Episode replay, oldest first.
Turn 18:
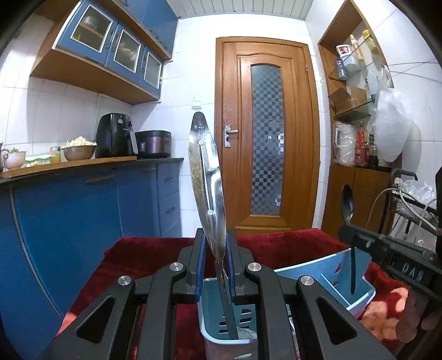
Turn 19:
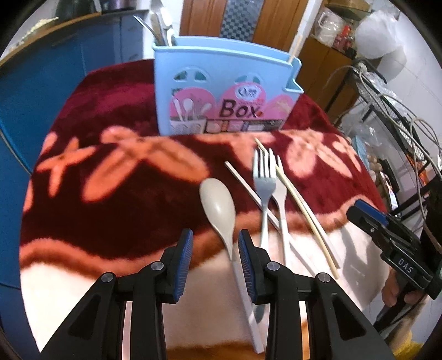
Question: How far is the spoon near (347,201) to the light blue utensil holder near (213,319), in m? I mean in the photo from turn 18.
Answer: Just about 0.18 metres.

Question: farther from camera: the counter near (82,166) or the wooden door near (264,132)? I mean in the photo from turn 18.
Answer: Farther: the wooden door

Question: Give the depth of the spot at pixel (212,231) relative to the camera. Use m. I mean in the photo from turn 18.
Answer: Depth: 0.11 metres.

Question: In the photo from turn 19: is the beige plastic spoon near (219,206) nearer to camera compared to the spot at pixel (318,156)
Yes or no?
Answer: yes

